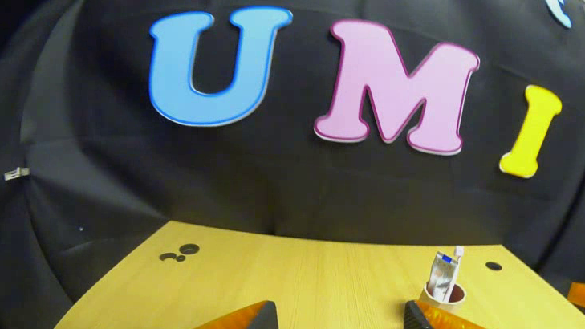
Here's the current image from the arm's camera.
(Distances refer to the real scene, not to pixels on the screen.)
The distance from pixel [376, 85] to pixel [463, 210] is 43 centimetres.
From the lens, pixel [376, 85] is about 48 centimetres away.
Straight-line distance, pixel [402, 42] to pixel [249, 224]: 61 centimetres.
